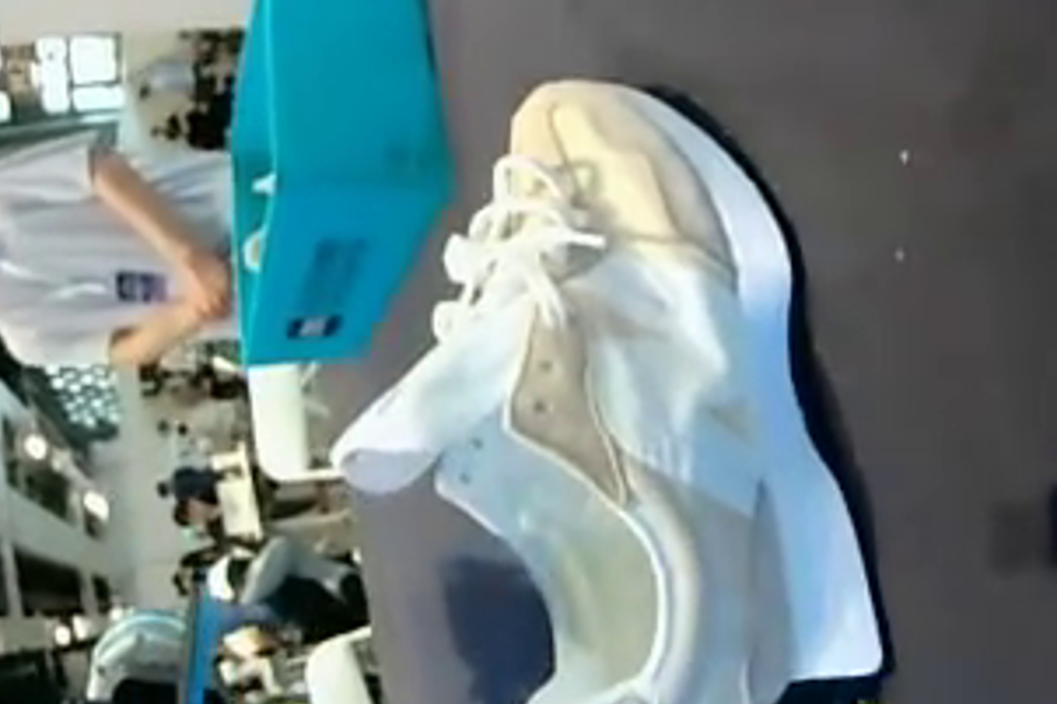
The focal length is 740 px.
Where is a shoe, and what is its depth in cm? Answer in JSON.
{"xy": [575, 408], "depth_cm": 22.3}
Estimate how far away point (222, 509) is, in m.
4.17
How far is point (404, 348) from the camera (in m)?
0.68
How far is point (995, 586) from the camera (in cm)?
20.5
